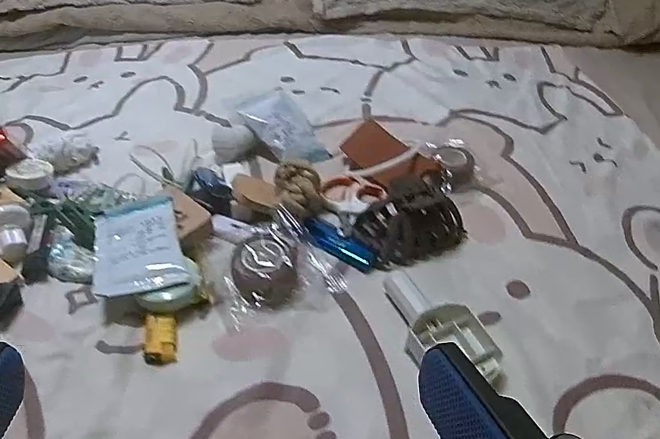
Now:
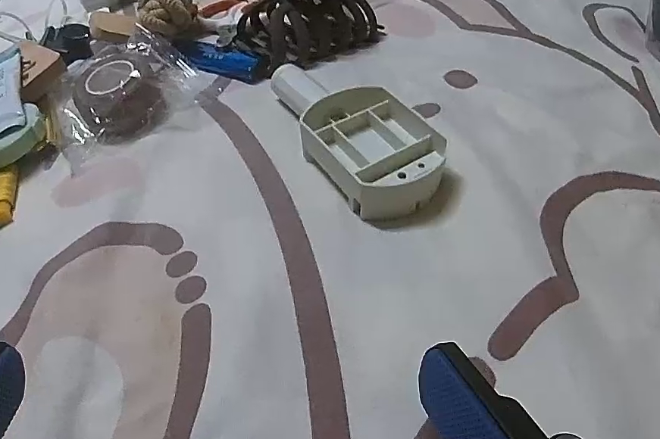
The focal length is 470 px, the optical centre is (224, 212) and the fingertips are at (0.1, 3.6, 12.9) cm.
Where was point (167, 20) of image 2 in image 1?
[305, 205]
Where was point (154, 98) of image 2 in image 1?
[296, 281]
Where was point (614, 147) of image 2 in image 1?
[617, 354]
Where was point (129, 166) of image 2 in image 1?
[277, 336]
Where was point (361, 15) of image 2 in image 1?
[453, 224]
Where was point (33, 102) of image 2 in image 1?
[189, 255]
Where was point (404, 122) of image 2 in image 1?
[476, 333]
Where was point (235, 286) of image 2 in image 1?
out of view
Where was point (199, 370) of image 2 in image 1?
out of view
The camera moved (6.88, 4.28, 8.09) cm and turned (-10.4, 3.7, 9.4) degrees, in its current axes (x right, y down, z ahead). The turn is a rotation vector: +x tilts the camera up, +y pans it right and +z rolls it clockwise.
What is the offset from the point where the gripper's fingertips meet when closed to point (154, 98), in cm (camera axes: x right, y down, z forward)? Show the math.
Same point in image 1: (296, 281)
Lens distortion: small
Corrected for the turn = (296, 281) rotated by (10.4, -3.7, -9.4) degrees = (268, 185)
Disparity in x = 268 - 154 = 114 px
Pixels from centre = 268 - 224 = 44 px
Depth = (focal length × move right - pixels from centre × move ahead) / disparity = (470 × 6.88 - 44 × 8.09) / 114 = (3233.6 - 355.96) / 114 = 2877.64 / 114 = 25.2 cm
Right of the camera ≈ -3.8 cm
Down from the camera ≈ -6.3 cm
Offset = (right, down, depth) - fingertips = (-3.8, -6.3, 25.2) - (0.1, 3.6, 12.9) = (-3.9, -9.9, 12.3) cm
Between the fingers? no
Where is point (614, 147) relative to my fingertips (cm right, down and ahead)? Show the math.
Same point in image 1: (617, 354)
Lens distortion: too large to triangulate
Depth ≈ 17.7 cm
Right of the camera ≈ 20.1 cm
Down from the camera ≈ -3.3 cm
Offset = (right, down, depth) - fingertips = (20.1, -3.3, 17.7) - (0.1, 3.6, 12.9) = (20.0, -6.9, 4.8) cm
Between the fingers? no
